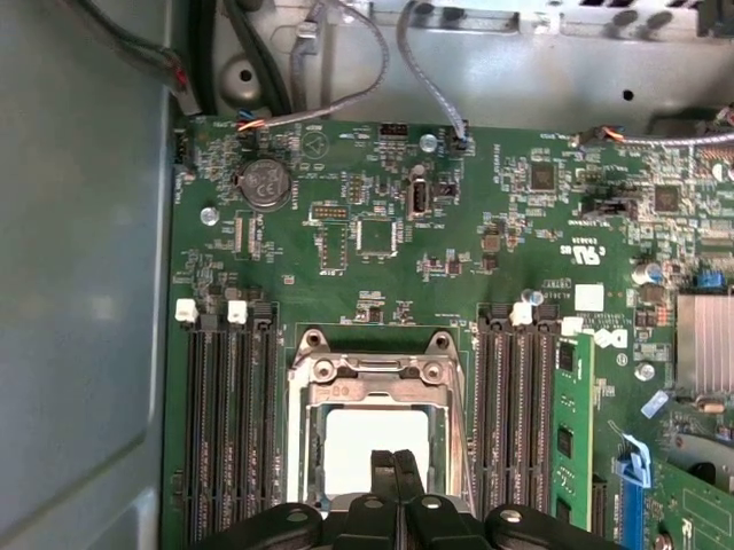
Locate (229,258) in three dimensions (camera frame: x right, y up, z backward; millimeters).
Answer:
(-60, 10, -197)

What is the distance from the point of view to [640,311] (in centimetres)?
20.2

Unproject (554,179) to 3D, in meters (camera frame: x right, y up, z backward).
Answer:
(0.084, 0.046, -0.203)

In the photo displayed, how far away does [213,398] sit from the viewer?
19.2cm

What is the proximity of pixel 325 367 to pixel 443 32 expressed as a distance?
0.550 feet

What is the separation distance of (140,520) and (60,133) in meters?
0.15

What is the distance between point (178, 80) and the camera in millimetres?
171

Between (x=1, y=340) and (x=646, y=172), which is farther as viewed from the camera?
(x=646, y=172)

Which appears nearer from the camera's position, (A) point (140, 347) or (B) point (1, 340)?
(B) point (1, 340)

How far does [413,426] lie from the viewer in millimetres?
190

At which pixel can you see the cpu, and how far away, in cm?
(367, 440), 18.9 cm

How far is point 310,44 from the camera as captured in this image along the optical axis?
0.22m

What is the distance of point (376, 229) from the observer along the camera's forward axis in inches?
7.85

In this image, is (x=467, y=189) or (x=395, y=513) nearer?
(x=395, y=513)

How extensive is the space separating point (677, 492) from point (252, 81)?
0.25 metres

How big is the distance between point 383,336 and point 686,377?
0.14 metres

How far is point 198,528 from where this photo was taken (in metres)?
0.19

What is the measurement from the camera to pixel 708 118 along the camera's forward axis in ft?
0.73
